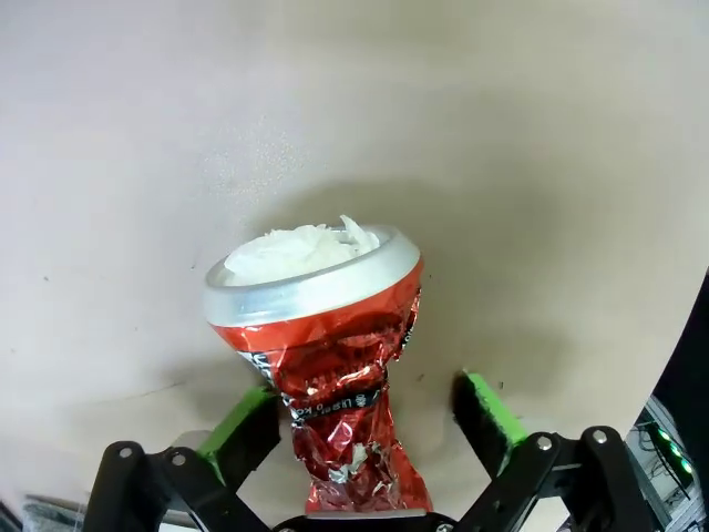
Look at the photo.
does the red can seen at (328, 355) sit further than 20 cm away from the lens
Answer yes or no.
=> no
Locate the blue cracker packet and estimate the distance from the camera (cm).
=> no blue cracker packet in view
